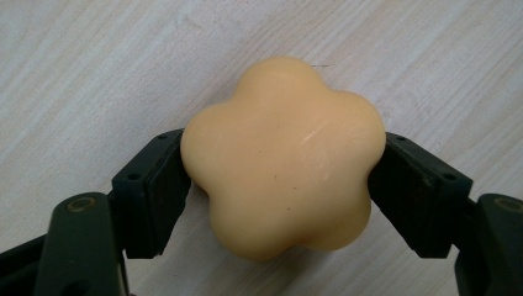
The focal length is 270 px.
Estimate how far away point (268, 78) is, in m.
0.072
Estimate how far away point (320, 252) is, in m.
0.112
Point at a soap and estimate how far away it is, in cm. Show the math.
Pixel: (284, 144)
Edges: (249, 68), (331, 250)
Apparent size = √((331 - 249)² + (250 - 68)²) = 200 px
Real size ≈ 5.6 cm
Depth = focal length · real size / apparent size = 270 · 5.6 / 200 = 7.6 cm
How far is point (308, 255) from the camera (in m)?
0.112
